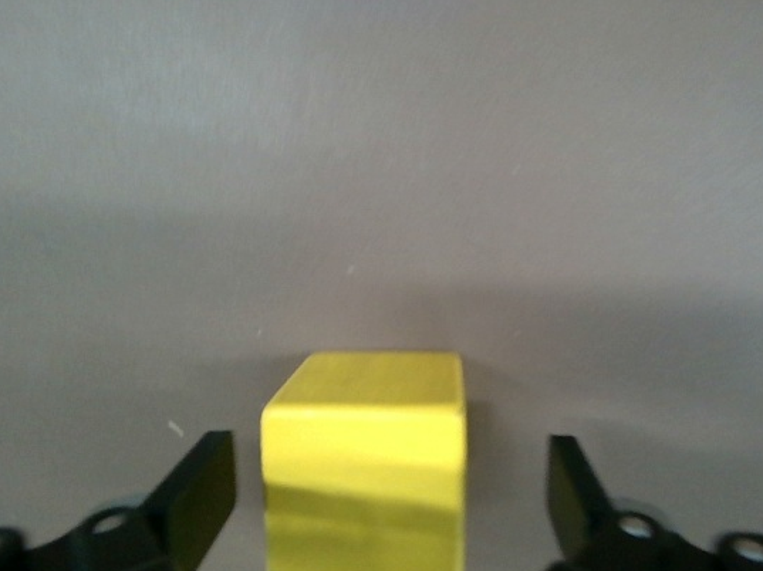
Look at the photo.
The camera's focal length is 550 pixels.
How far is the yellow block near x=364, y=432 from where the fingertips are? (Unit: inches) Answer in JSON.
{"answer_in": 1.6}
